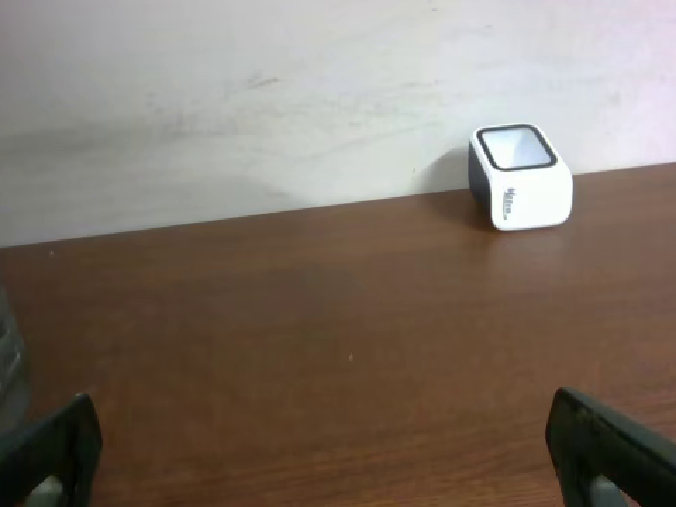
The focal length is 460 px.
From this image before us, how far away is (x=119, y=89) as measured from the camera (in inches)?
21.97

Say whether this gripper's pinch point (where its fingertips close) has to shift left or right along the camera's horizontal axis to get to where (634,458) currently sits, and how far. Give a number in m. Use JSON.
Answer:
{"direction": "right", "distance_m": 0.049}

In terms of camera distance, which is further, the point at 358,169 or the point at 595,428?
the point at 358,169

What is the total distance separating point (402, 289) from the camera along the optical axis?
0.447 metres

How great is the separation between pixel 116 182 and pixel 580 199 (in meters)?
0.611

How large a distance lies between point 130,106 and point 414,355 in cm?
46.6

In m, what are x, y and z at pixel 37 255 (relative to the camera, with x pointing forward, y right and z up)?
(0.596, -0.401, -0.003)

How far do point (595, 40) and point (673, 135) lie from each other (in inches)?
7.34

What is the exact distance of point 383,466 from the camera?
28.0 centimetres

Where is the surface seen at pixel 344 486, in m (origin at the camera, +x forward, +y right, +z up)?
(0.271, 0.004, -0.139)

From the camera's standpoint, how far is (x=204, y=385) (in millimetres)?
357

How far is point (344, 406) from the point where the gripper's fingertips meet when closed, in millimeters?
243

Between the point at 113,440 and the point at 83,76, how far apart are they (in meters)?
0.446

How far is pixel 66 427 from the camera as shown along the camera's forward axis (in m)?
0.081

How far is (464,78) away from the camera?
22.71 inches

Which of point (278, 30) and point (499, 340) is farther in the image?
point (278, 30)

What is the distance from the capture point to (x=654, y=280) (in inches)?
16.57

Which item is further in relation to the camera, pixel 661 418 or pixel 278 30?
pixel 278 30

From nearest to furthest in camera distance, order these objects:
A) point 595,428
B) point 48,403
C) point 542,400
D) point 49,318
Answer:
point 595,428
point 542,400
point 48,403
point 49,318

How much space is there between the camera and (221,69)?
1.825ft

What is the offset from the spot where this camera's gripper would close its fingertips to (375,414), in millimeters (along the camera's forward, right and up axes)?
(221, 29, -78)

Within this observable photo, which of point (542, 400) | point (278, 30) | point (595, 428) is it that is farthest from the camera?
point (278, 30)

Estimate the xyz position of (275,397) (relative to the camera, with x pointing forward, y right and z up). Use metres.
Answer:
(0.338, -0.047, -0.107)

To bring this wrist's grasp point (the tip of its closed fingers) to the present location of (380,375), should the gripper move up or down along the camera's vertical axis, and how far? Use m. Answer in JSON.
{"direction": "down", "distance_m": 0.059}

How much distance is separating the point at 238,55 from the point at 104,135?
0.670 feet

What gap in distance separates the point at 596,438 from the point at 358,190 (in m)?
0.573

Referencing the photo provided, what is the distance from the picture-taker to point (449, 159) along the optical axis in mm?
626
